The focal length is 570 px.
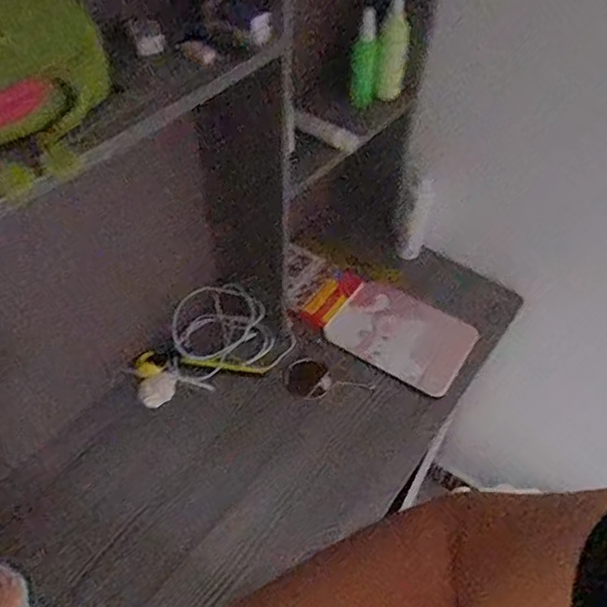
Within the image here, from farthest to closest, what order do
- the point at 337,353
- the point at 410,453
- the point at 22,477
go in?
the point at 337,353, the point at 410,453, the point at 22,477

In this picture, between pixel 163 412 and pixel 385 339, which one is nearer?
pixel 163 412

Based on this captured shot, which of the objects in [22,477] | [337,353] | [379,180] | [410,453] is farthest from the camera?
[379,180]

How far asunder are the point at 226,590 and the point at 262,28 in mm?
605

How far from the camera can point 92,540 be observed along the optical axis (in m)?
0.664

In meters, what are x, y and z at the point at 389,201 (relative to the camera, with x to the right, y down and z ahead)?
(0.144, -0.170, 0.942)

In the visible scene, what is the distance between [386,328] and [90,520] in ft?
1.558

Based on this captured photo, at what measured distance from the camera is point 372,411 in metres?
0.780

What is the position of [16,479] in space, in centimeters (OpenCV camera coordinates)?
(-33.5, 20.7, 67.1)

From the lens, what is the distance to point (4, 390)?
0.685 metres

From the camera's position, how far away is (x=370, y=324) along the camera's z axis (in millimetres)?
860

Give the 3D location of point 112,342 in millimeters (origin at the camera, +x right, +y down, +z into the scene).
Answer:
(-250, 51, 751)

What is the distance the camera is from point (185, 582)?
2.174 ft

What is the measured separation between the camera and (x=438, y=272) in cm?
94.8

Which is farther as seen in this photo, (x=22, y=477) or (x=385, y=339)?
(x=385, y=339)

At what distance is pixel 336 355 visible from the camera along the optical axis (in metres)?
0.830

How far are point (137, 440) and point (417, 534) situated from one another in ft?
1.730

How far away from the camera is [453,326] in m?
0.867

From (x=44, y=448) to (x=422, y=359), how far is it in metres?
0.516

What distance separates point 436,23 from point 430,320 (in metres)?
0.415

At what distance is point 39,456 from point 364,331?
462 millimetres

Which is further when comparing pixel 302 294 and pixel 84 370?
pixel 302 294

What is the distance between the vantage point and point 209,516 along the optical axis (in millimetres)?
709
